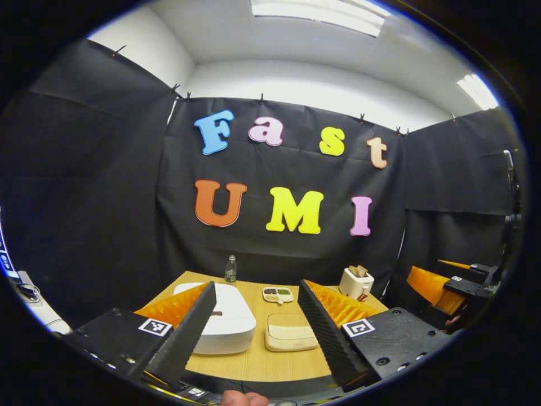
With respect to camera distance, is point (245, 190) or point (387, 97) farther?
point (387, 97)

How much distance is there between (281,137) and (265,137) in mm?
100

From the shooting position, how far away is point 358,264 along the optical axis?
1042 millimetres

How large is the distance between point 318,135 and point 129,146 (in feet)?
3.73

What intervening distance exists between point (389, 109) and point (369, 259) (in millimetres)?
1492

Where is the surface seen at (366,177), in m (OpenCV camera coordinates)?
(0.627, -0.190, 1.043)

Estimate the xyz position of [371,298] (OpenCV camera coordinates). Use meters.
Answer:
(0.557, 0.584, 0.732)

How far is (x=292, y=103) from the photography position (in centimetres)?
109.6

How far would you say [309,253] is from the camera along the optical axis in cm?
104.4

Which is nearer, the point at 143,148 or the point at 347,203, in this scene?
the point at 143,148

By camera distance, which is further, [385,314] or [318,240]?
[318,240]

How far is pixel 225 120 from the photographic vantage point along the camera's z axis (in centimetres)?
105.8

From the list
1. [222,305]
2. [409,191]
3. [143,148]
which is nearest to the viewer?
[222,305]

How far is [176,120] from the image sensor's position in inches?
39.31

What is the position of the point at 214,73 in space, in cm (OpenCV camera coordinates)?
(-48.1, -130.9, 113.9)

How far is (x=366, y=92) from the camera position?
119.3cm

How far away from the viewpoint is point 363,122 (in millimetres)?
1082

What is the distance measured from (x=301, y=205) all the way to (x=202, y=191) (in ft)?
1.98

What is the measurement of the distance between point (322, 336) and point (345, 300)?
35 mm

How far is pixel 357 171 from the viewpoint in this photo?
1.04m

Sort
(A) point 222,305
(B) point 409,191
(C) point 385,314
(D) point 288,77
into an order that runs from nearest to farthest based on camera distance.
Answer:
1. (C) point 385,314
2. (A) point 222,305
3. (B) point 409,191
4. (D) point 288,77

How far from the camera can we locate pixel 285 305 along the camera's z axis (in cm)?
69.3

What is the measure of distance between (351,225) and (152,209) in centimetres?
122.4
